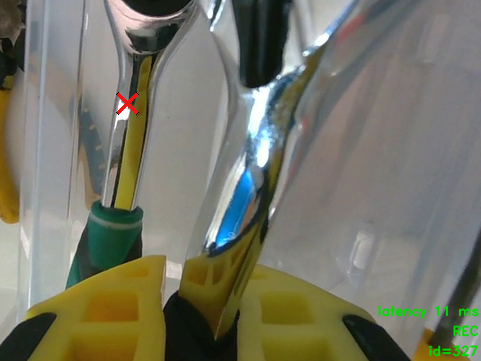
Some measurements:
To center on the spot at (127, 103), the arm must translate left.
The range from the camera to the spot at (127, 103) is 9.8 centimeters.
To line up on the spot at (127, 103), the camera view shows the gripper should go up.
